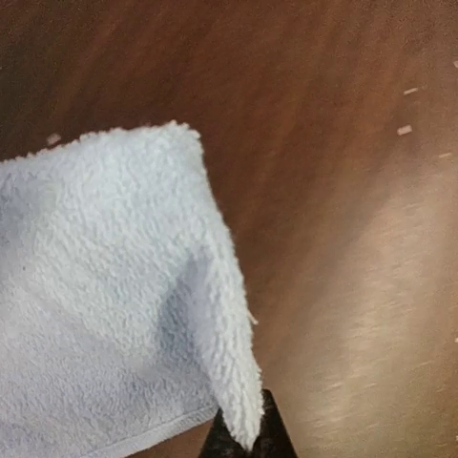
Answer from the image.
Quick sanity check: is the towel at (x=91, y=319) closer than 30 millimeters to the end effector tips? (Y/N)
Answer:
N
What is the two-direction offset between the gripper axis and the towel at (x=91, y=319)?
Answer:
left 53 millimeters, then up 22 millimeters
